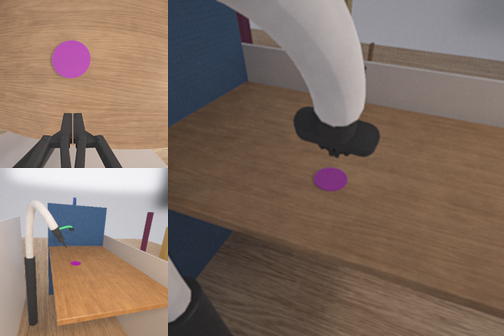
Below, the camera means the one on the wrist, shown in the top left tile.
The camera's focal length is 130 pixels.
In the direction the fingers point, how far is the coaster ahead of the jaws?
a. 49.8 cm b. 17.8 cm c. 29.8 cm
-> b.
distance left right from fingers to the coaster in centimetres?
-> Left: 0.3 cm.
